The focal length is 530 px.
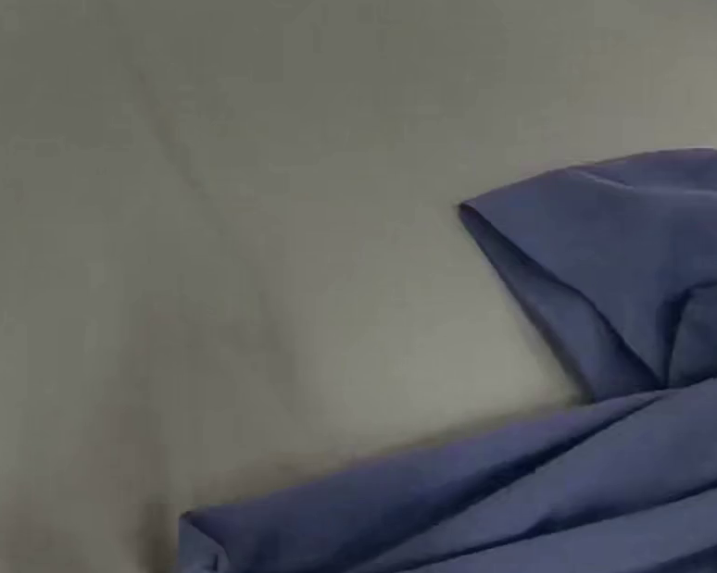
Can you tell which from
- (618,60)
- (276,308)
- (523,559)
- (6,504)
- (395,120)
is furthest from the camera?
(618,60)

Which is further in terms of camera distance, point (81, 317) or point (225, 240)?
point (225, 240)

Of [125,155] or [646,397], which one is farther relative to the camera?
[125,155]

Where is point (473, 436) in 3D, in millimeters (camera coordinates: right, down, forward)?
(30, 36, 129)

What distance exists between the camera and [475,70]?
25.6cm

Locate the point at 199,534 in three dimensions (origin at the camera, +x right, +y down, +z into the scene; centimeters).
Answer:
(-3.3, 5.4, 10.1)

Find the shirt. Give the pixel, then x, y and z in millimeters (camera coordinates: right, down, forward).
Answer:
[621,541], at (76, 64, 124)

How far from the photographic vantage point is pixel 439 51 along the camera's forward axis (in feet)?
0.864

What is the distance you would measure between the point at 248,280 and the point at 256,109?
0.088m

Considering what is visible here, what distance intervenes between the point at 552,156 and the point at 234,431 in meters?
0.176

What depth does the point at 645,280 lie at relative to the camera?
0.176 meters

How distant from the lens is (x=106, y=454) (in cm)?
10.8

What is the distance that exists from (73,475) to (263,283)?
0.074 meters

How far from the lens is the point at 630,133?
25.3cm

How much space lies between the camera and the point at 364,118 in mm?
208

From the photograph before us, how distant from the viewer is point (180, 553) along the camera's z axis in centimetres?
9.8

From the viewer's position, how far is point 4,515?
9.3 cm

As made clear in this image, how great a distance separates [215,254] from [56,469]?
77mm
